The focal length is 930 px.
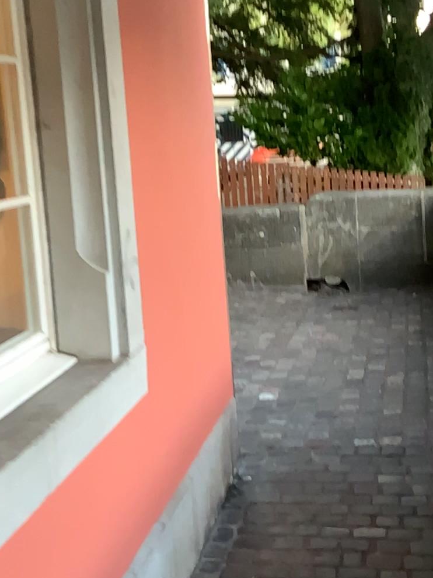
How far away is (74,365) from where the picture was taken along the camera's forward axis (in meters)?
2.31

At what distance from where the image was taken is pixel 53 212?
239 centimetres

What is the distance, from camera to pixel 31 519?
1900 millimetres

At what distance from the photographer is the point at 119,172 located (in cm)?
242

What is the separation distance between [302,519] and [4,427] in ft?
5.31

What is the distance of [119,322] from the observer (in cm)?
244

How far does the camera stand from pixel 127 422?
2546 millimetres

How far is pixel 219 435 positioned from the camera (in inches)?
148

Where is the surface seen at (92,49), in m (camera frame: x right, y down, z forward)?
(-0.32, -0.62, 2.37)

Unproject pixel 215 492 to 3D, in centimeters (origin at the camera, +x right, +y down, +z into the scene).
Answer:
(0, 73, 343)

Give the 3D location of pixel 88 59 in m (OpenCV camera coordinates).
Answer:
(-0.33, -0.59, 2.37)

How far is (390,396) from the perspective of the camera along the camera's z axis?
4.49 m

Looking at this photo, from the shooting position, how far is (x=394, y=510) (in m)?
3.23
